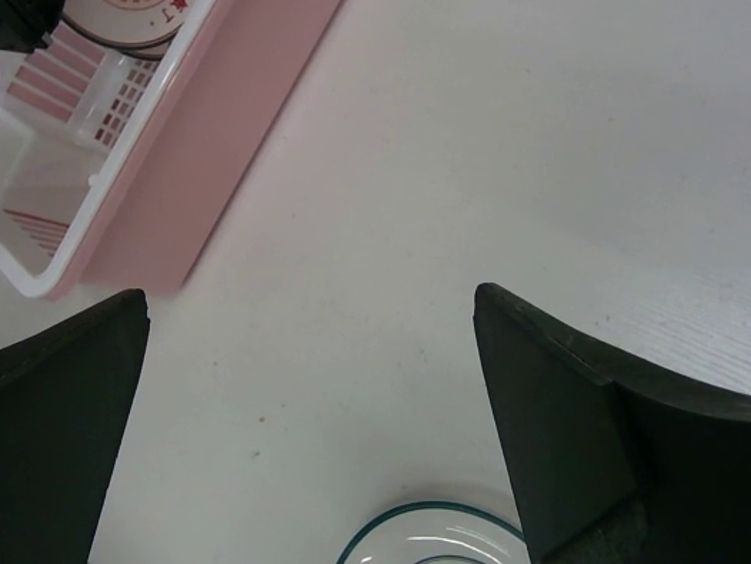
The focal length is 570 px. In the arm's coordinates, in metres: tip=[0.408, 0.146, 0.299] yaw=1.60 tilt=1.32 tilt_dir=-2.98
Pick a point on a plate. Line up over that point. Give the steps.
Plate: at (420, 531)
Spot straight below the gripper: (516, 399)
Offset right in the picture ≈ -0.072 m
Offset up in the picture ≈ -0.079 m
Picture right, in the arm's axes = (cos(yaw), sin(yaw)) = (cos(1.60), sin(1.60)) = (-0.029, 1.000)
Picture up, in the arm's axes = (-sin(yaw), cos(yaw)) = (-1.000, -0.029)
Move = offset right * picture right + offset up * picture up = -0.072 * (-0.029, 1.000) + (-0.079) * (-1.000, -0.029) = (0.081, -0.070) m
Target = tip + move = (0.408, 0.146) + (0.081, -0.070) = (0.489, 0.076) m
Distance to move = sqrt(0.081^2 + (-0.070)^2) = 0.107 m
Lined up before moving (within 0.02 m)? 0.107 >= 0.02, so no
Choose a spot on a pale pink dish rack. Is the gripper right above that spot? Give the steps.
Pale pink dish rack: at (103, 174)
Spot straight below the gripper: (516, 399)
Offset right in the picture ≈ -0.240 m
Offset up in the picture ≈ 0.157 m
Picture right, in the arm's axes = (cos(yaw), sin(yaw)) = (cos(1.60), sin(1.60)) = (-0.029, 1.000)
Picture up, in the arm's axes = (-sin(yaw), cos(yaw)) = (-1.000, -0.029)
Move = offset right * picture right + offset up * picture up = -0.240 * (-0.029, 1.000) + 0.157 * (-1.000, -0.029) = (-0.150, -0.245) m
Target = tip + move = (0.408, 0.146) + (-0.150, -0.245) = (0.258, -0.099) m
Distance to move = sqrt((-0.150)^2 + (-0.245)^2) = 0.287 m
Lined up (within 0.02 m)? 0.287 >= 0.02, so no
